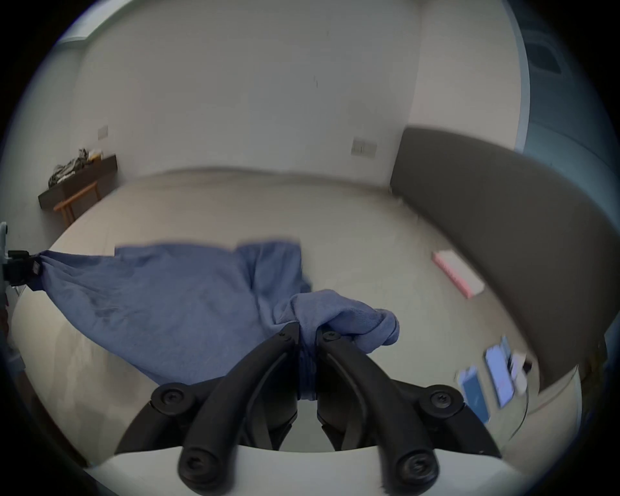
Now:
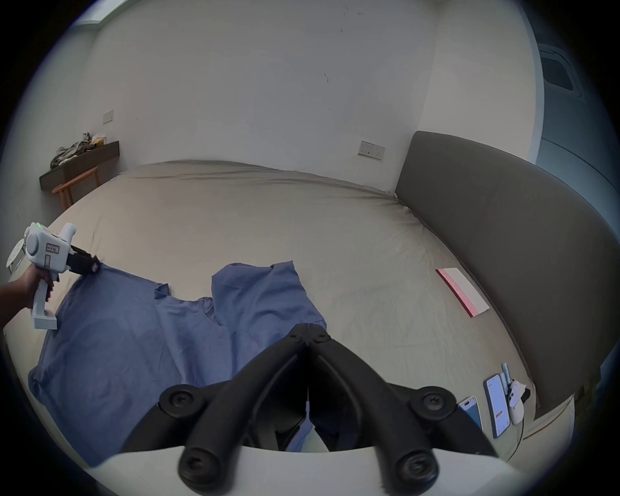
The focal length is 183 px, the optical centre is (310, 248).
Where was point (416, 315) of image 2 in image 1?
[413, 297]
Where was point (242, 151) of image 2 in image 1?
[239, 156]
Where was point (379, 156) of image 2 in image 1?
[371, 152]
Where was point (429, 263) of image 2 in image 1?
[424, 250]
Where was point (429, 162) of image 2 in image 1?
[420, 155]
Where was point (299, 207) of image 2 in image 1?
[298, 206]
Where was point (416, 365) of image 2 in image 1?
[415, 340]
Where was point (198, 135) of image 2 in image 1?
[195, 143]
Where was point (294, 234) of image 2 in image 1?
[296, 231]
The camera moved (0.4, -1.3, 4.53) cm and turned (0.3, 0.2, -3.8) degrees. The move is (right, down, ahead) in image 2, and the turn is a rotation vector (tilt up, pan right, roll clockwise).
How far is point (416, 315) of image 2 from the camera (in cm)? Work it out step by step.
In image 1: (413, 297)
Lens distortion: too large to triangulate
Estimated depth ≈ 36.0 cm
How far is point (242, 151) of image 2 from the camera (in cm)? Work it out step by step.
In image 1: (239, 156)
Lens distortion: too large to triangulate
Estimated depth ≈ 102.7 cm
